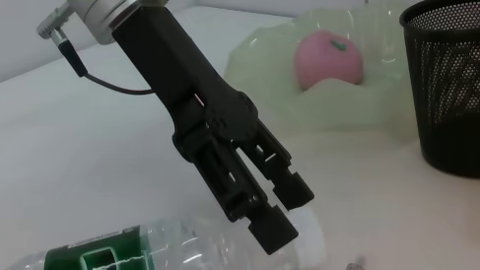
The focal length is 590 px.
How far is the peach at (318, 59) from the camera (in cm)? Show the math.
Real size ≈ 6.1 cm
Opposite edges: (295, 62), (361, 54)
Size in the image = √((361 - 295)² + (62 - 54)²) = 66 px
Depth = focal length · real size / size in the image = 590 · 6.1 / 66 = 54.5 cm
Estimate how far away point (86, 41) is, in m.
1.005
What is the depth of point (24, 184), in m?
0.563
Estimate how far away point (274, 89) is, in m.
0.582
